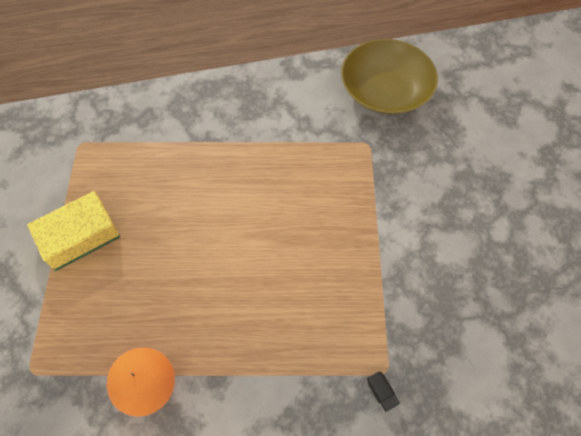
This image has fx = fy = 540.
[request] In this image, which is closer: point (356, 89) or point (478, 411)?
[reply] Point (478, 411)
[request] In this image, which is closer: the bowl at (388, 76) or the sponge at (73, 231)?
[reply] The sponge
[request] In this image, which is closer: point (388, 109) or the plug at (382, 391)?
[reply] The plug at (382, 391)
